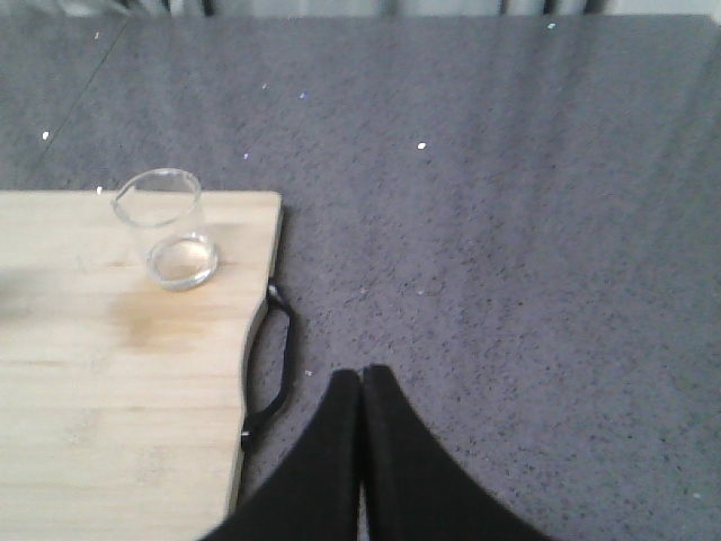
Tell me: the surface at (492, 398) or the surface at (474, 485), which is nearer the camera? Format: JSON
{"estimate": "surface at (474, 485)"}
How long would a straight line from the surface at (257, 236) to the surface at (119, 290) be (cm)? Format: JSON
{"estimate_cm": 9.5}
hey which is further back, the surface at (679, 87) or the surface at (119, 290)
Format: JSON
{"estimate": "surface at (679, 87)"}
